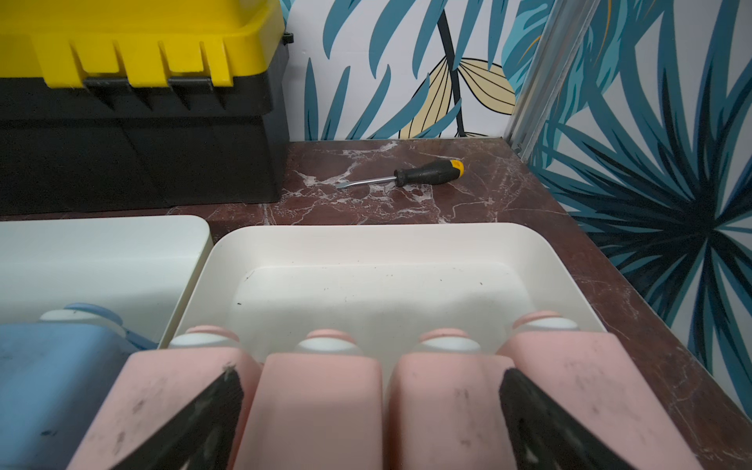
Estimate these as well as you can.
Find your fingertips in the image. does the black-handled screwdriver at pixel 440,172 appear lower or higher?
higher
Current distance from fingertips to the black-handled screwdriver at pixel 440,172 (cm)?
27
